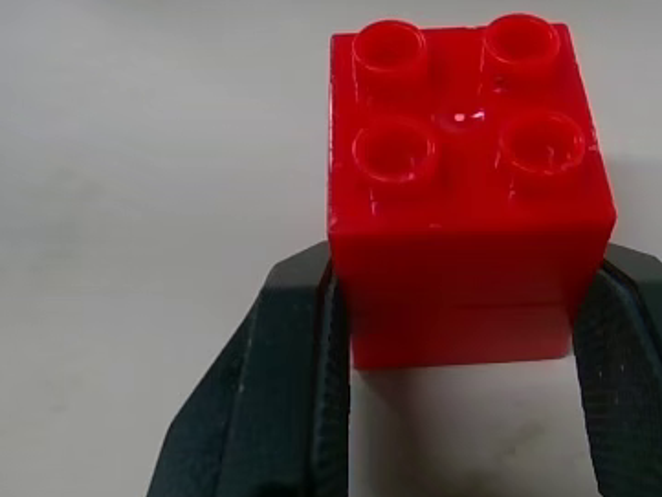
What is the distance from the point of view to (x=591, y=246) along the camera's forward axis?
0.08 metres

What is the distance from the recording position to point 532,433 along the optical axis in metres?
0.10

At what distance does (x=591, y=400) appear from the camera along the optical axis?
0.09m

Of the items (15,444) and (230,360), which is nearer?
(230,360)

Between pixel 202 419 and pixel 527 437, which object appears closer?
pixel 202 419

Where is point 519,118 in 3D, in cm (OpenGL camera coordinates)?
(2.1, 1.4, -7.6)

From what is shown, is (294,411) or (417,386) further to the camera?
(417,386)

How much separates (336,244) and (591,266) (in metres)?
0.03

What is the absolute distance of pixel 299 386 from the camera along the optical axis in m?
0.07

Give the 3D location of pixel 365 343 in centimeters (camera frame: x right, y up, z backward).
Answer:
(0.5, -1.2, -9.4)

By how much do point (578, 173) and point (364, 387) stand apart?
4.5 centimetres

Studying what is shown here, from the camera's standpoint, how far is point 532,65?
0.267 feet

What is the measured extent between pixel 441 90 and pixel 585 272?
2.7cm

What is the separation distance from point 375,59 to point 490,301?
0.108 feet

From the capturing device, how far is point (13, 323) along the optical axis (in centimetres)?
11.3

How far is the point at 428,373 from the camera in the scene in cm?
10.2

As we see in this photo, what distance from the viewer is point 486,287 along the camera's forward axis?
0.09 meters

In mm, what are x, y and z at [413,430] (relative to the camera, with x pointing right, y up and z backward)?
(11, -24, -100)

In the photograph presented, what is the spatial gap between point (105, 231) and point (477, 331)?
62 millimetres

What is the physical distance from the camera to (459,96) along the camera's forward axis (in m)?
0.08
